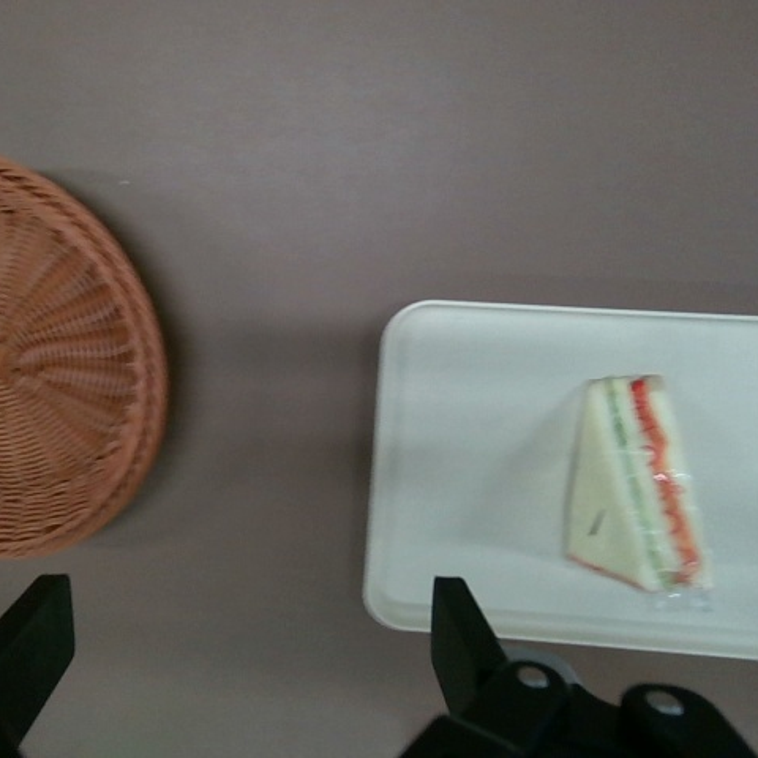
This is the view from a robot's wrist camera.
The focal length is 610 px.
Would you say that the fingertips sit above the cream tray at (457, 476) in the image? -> No.
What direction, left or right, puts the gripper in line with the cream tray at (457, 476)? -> Right.
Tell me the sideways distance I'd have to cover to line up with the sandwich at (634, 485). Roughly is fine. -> Right by 225 millimetres.
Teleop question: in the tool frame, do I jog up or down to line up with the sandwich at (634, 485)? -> Down.
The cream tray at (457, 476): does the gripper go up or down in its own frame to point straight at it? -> Down.
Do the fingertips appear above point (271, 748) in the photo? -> Yes.
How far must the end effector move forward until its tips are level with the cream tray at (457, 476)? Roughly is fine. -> Around 294 millimetres.
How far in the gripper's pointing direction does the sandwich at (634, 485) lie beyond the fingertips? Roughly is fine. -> Around 221 millimetres.
